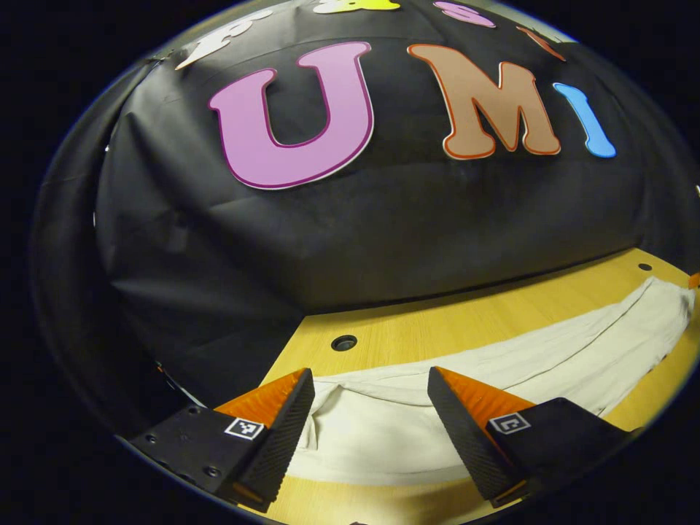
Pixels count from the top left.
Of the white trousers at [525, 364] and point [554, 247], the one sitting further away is point [554, 247].
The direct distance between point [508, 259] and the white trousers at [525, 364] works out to 10.7 inches.
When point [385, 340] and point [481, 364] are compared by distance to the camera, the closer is point [481, 364].
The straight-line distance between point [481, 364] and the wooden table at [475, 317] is 6.0 inches.
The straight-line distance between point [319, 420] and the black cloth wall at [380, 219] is 14.1 inches.
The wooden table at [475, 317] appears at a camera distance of 15.2 inches.
